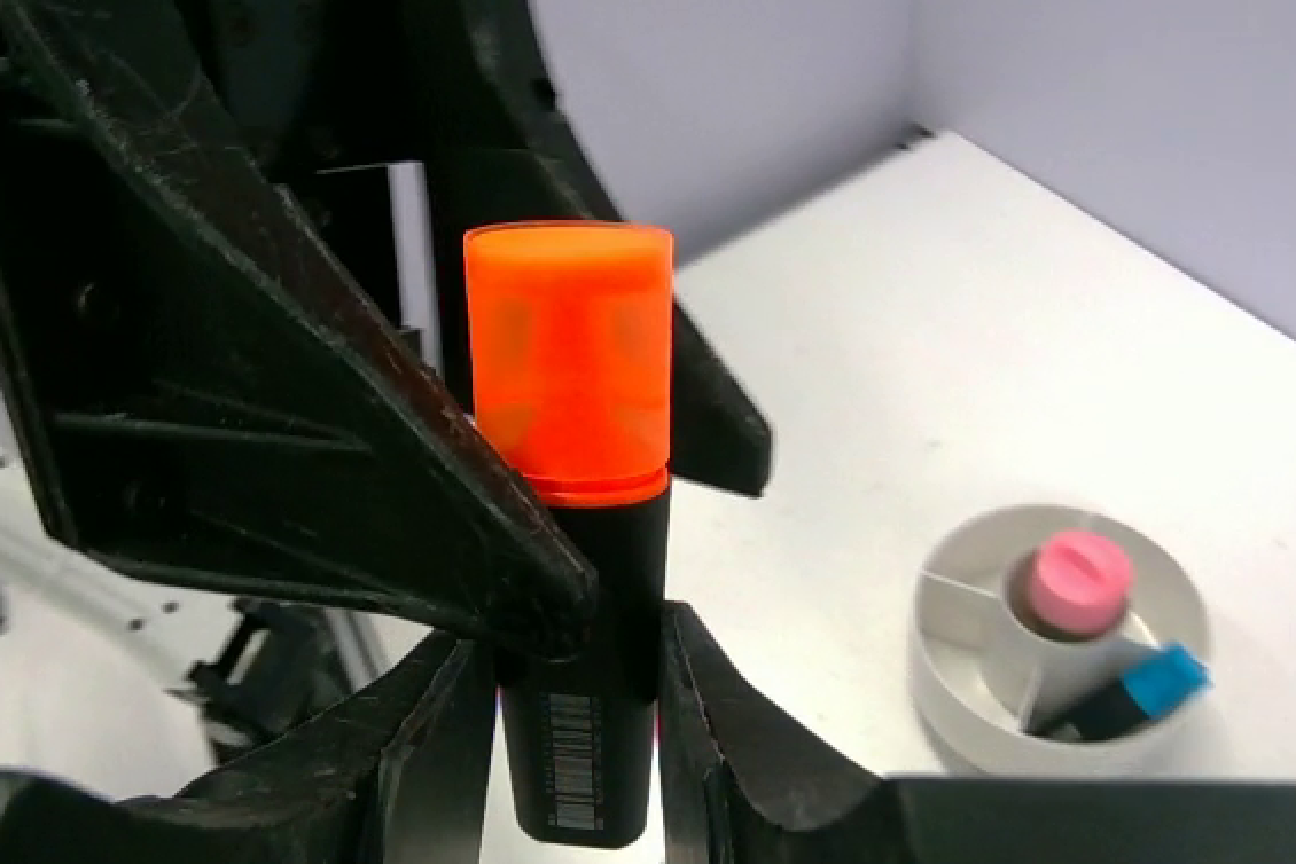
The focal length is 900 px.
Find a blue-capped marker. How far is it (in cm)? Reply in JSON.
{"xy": [1143, 693], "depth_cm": 45.3}
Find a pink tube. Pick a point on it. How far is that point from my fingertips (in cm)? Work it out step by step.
Where the fingertips would meet: pixel (576, 622), depth ≈ 14.9 cm
Pink tube: pixel (1067, 585), depth ≈ 43.2 cm
Ahead = object depth - fingertip depth = 43.2 - 14.9 = 28.3 cm
Right of the fingertips ≈ 22.6 cm
Down from the fingertips ≈ 1.9 cm
Total distance = √(ahead² + right² + down²) = √(28.3² + 22.6² + 1.9²) = 36.3 cm
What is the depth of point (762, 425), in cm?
15.3
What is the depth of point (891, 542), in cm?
63.6
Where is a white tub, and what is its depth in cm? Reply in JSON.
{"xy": [959, 654], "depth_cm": 54.5}
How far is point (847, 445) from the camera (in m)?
0.69
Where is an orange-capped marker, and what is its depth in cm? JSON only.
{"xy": [579, 532], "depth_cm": 12.4}
